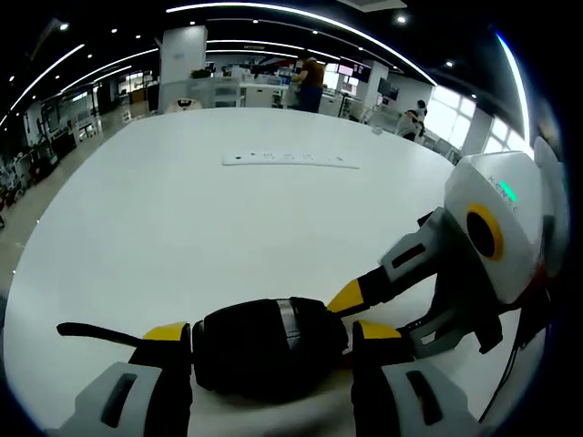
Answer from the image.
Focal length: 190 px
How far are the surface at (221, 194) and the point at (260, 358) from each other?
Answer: Roughly 24.0 cm.
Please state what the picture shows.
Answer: The picture shows yellow-tipped gripper fingers around a dark object with a grey band, above a white table in a large indoor workspace.
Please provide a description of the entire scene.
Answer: In the foreground, gripper fingers with yellow tips surround a black object with a grey band, while a white and grey robotic device with a yellow ring is visible on the right. A long white strip resembling a power strip lies on a large white table. Beyond the table is an office-like room with people, desks, bright windows and curved-looking ceiling lights.
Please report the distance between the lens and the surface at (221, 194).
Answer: Roughly 26.7 cm.
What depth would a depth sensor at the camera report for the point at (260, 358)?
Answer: Roughly 6.3 cm.
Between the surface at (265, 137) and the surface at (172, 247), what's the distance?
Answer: Roughly 37.8 cm.
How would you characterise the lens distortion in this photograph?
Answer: Strong, fisheye-like curvature
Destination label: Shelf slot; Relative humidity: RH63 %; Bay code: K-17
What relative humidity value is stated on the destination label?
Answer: RH63 %
